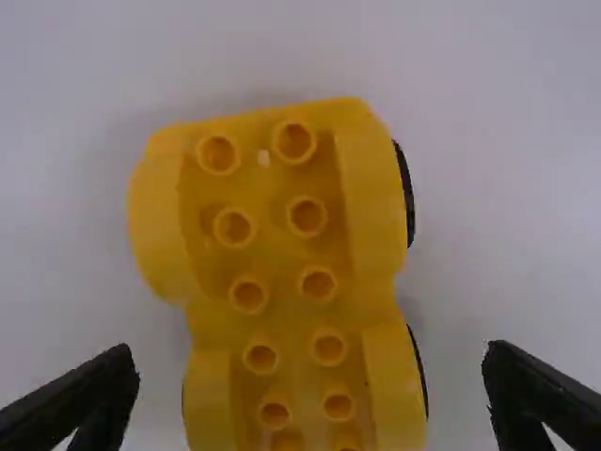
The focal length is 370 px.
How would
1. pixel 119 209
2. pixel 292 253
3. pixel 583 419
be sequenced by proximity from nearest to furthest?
pixel 583 419, pixel 292 253, pixel 119 209

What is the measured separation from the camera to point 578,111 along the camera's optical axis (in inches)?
3.83

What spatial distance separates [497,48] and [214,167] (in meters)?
0.079

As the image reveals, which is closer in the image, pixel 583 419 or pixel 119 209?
pixel 583 419

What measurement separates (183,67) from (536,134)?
0.097 m

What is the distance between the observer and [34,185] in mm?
106

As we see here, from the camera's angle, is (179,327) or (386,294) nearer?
(386,294)

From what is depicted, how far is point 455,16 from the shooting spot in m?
0.093

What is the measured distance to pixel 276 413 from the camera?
0.303ft

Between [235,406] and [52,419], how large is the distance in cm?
3.7

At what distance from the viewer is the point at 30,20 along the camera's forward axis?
9.6cm

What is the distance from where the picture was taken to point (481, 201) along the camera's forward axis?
4.08 inches

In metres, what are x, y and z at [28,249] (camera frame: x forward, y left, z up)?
(0.110, 0.081, -0.007)

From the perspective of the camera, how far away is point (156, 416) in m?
0.123

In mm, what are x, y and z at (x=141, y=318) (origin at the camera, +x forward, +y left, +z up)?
(114, 49, -29)

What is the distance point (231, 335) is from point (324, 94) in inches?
2.61

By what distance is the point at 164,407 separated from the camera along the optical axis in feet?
0.399

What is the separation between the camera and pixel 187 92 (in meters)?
0.099

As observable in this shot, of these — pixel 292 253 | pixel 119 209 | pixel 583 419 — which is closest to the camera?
pixel 583 419

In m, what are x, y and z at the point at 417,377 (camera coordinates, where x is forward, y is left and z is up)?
(0.083, -0.027, -0.035)

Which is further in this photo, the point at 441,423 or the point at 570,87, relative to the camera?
the point at 441,423

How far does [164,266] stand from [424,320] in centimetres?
7.9

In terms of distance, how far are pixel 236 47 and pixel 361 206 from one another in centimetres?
5.6
